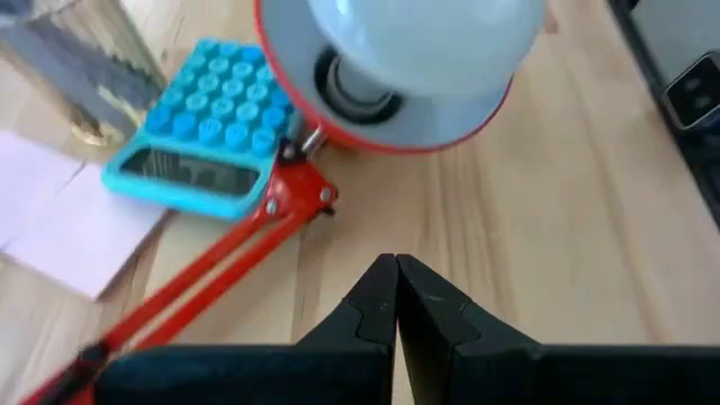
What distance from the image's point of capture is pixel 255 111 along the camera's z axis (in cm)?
25.7

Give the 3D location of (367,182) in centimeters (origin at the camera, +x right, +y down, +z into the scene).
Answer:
(0.3, -1.7, 26.4)

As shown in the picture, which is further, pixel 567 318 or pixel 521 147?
pixel 521 147

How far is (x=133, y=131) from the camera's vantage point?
0.27 meters

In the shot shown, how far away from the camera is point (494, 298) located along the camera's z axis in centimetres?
22.5

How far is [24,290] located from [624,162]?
421 mm

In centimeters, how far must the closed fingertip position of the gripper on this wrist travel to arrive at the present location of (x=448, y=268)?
13.4

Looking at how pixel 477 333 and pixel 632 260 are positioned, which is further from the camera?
pixel 632 260

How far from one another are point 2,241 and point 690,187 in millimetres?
477

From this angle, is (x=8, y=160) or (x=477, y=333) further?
(x=8, y=160)

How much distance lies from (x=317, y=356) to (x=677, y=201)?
32.7cm

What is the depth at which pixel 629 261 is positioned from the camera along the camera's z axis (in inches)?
9.41

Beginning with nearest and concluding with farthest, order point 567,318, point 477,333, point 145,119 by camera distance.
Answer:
point 477,333
point 567,318
point 145,119

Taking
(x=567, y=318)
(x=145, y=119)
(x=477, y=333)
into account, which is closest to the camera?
(x=477, y=333)

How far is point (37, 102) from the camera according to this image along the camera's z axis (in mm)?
290

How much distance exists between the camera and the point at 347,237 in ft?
0.80

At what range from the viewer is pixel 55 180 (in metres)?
0.25

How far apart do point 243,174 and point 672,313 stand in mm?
284

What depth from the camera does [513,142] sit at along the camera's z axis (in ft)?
0.93

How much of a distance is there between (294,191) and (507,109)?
0.632 ft

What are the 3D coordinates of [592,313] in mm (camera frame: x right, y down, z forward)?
(141, 66, 222)

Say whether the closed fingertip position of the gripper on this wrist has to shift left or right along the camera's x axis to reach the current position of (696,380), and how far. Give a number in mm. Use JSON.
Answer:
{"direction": "right", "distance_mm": 22}

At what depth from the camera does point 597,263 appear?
23.8 cm

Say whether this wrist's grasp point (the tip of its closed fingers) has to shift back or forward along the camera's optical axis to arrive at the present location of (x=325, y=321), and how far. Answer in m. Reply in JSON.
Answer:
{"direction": "back", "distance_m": 0.045}

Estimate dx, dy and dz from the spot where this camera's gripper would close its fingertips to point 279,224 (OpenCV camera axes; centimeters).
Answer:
(-6.0, -0.8, 10.9)

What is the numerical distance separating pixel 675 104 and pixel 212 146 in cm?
35.5

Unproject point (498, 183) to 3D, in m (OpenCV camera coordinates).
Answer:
(0.099, -0.016, 0.266)
